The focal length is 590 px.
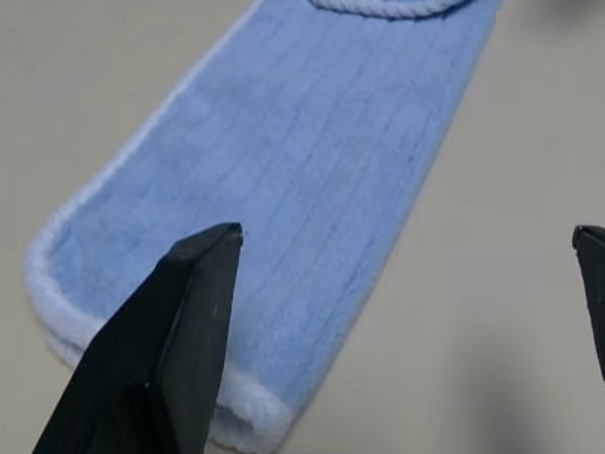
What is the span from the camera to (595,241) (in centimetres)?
10.9

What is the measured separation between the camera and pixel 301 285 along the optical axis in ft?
0.67

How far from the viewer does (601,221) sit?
204 millimetres

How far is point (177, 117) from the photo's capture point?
264 mm

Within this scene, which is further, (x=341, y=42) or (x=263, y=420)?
(x=341, y=42)

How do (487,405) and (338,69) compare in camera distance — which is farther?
(338,69)

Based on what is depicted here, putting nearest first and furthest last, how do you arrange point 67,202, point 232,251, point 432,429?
point 232,251
point 432,429
point 67,202

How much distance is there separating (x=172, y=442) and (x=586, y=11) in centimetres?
28.0

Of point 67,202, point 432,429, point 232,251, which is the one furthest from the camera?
point 67,202

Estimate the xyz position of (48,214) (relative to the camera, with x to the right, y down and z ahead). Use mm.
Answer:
(-102, -6, 247)

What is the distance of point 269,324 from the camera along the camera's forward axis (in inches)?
7.70

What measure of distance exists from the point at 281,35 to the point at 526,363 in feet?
0.62

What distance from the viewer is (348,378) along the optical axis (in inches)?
7.38

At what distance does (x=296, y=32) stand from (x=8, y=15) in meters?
0.18

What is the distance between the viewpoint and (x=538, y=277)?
0.20 meters

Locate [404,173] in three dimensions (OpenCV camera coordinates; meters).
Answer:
(0.040, -0.021, 0.226)

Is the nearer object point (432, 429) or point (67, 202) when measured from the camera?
point (432, 429)

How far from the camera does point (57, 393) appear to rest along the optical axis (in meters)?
0.20

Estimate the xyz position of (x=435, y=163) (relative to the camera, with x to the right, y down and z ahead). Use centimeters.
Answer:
(5.3, -2.5, 23.1)

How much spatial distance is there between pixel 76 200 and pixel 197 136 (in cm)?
5.4

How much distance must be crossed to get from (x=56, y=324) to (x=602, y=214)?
0.642 ft

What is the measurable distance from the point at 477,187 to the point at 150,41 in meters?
0.19

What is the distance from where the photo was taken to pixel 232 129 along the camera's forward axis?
0.25 meters
